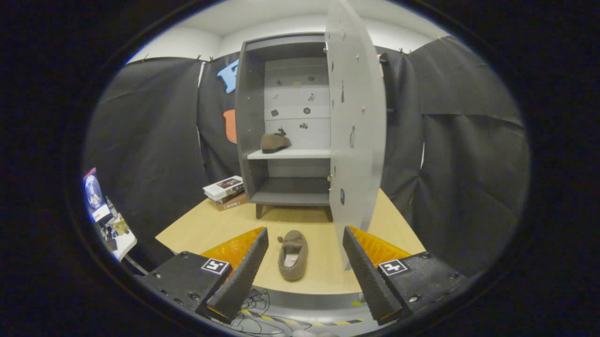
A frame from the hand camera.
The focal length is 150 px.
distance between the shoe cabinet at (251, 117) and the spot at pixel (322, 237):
64.3 cm
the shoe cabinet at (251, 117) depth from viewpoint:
59.5 cm
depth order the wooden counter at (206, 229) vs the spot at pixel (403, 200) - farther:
the spot at pixel (403, 200)
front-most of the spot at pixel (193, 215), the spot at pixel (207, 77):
the spot at pixel (193, 215)
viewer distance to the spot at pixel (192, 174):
96.7 cm
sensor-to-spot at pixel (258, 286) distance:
31.1 cm
